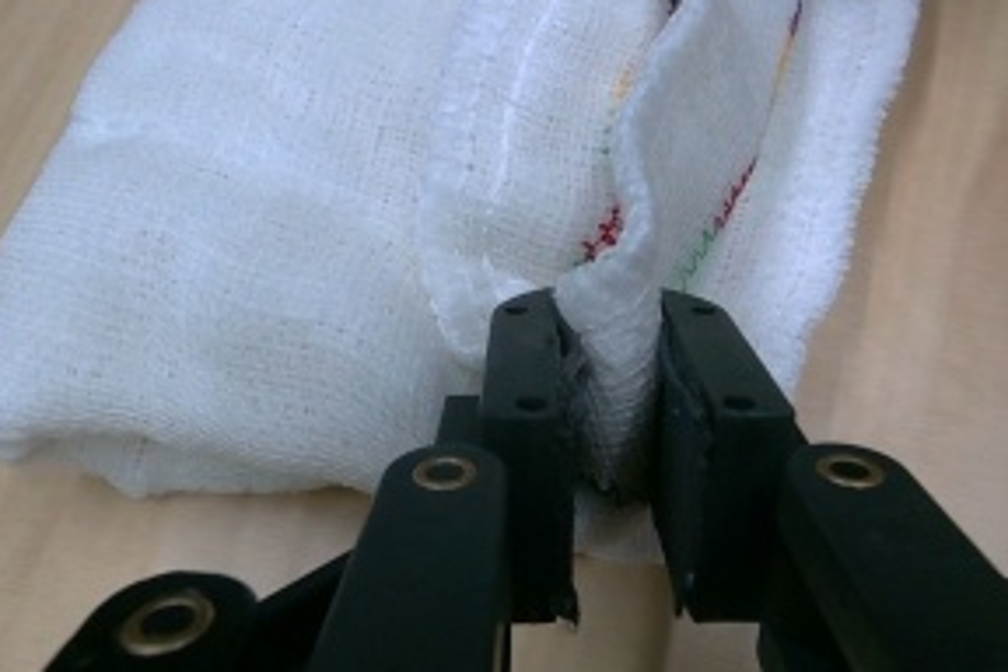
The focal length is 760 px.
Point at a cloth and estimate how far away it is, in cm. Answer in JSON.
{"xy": [383, 141], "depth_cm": 11.8}
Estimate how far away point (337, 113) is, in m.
0.121
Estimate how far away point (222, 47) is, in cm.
12.8
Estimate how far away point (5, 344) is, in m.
0.104
